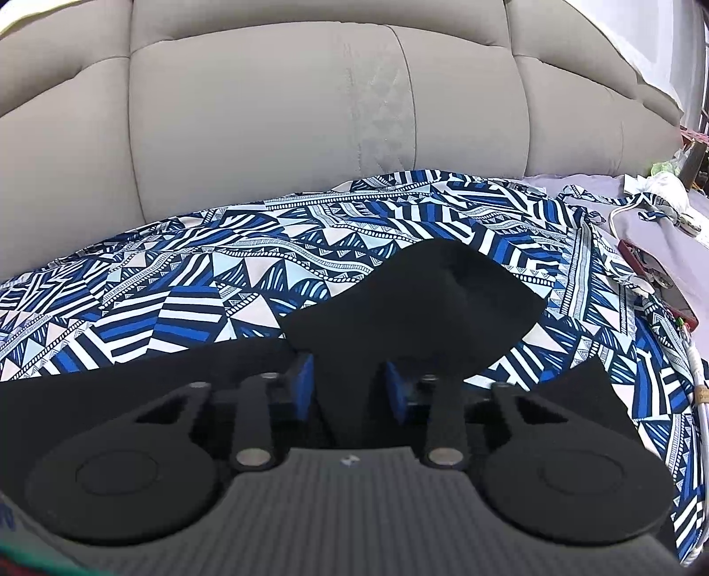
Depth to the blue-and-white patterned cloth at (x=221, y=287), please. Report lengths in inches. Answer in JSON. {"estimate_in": 9.0}
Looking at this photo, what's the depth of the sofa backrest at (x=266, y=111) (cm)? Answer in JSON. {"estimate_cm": 35.1}
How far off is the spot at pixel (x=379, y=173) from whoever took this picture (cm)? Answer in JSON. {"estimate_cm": 41.6}
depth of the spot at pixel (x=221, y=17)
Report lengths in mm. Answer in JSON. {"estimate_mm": 305}
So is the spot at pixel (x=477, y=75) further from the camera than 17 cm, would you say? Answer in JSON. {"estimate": true}
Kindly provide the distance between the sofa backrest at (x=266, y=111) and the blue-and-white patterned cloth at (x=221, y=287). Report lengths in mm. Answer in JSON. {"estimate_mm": 242}
